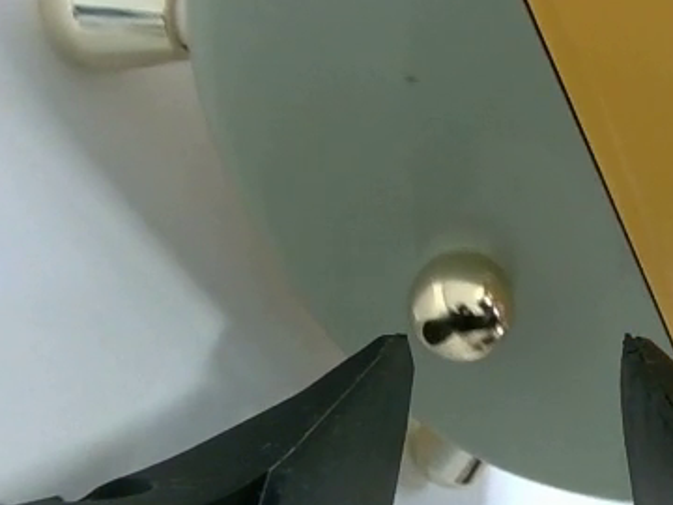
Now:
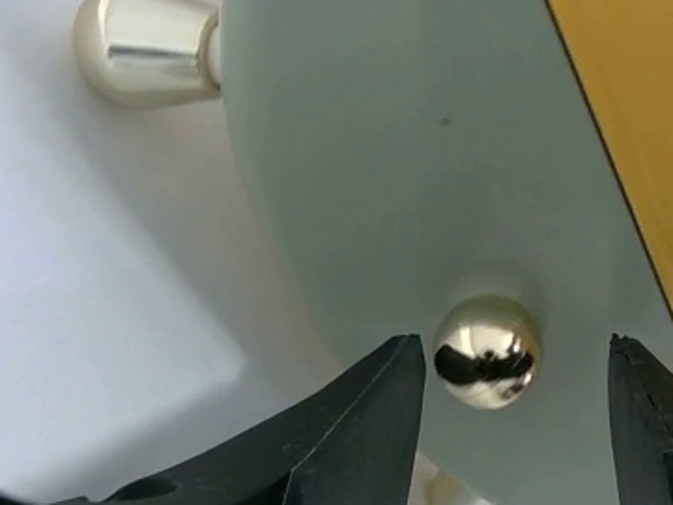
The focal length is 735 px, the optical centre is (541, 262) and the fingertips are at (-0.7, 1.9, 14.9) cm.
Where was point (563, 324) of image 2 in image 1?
[534, 277]
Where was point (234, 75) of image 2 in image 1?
[202, 39]
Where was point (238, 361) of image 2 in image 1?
[216, 321]
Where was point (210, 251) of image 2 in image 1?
[183, 209]
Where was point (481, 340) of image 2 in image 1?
[453, 295]
